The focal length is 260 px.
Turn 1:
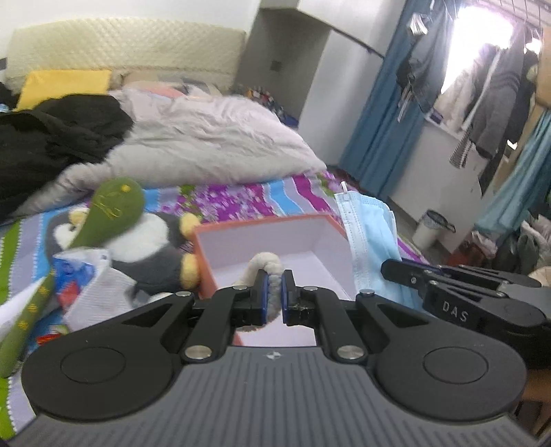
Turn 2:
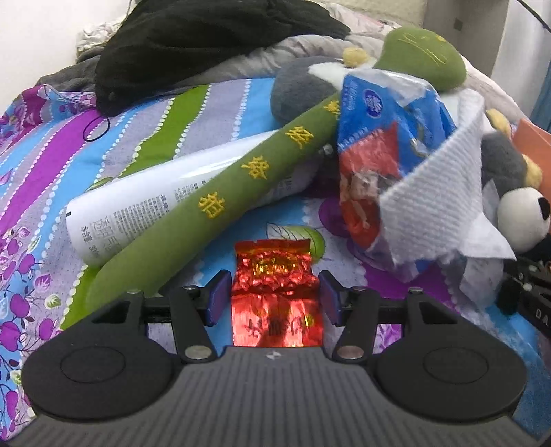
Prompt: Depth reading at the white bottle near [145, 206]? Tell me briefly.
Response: The depth is 16.0 cm.

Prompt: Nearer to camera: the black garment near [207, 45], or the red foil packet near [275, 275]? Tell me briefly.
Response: Closer: the red foil packet

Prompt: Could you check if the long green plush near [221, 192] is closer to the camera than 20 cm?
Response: Yes.

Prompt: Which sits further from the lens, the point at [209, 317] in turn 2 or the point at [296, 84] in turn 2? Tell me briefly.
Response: The point at [296, 84] in turn 2 is deeper.

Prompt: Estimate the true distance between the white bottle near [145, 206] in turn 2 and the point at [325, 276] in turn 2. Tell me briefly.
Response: My estimate is 12.4 cm.

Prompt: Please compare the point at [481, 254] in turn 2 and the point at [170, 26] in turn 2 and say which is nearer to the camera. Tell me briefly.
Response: Closer: the point at [481, 254] in turn 2

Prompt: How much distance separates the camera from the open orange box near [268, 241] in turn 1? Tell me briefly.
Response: Looks like 53.9 cm.

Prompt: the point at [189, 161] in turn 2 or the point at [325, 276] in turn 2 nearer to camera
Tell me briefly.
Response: The point at [325, 276] in turn 2 is the nearer one.

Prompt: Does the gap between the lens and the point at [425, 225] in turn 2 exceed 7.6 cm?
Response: Yes.

